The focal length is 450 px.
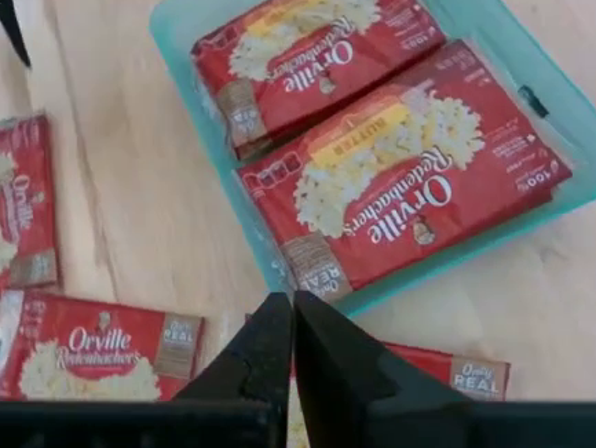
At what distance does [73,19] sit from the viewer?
414 mm

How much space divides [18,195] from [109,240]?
0.10 metres

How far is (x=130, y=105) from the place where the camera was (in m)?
0.38

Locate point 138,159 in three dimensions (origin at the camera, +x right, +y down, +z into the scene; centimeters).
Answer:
(-13.4, -5.4, 36.1)

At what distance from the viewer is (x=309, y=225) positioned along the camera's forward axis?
271 mm

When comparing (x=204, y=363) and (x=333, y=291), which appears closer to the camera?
(x=333, y=291)

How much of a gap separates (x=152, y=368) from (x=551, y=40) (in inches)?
13.74

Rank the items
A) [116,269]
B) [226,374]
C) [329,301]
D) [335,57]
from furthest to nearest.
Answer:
[116,269] → [335,57] → [329,301] → [226,374]

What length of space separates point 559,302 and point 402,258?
100 millimetres

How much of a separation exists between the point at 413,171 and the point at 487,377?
12.4 cm

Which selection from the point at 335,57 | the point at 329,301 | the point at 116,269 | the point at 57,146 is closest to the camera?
the point at 329,301

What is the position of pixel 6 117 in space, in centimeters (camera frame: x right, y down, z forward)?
(-28.5, -10.4, 40.4)

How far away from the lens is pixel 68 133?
38.4 cm

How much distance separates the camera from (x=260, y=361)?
6.8 centimetres

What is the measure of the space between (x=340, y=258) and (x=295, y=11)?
0.18m

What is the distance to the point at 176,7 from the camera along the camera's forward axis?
0.31 m

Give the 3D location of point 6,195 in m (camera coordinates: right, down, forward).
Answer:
(-0.265, -0.027, 0.374)

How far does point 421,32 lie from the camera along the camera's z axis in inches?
11.63

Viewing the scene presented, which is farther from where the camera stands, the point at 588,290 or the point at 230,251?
the point at 230,251

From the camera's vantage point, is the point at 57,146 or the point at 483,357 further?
the point at 57,146

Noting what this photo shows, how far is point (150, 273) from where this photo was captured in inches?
13.19

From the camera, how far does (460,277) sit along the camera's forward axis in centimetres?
29.2
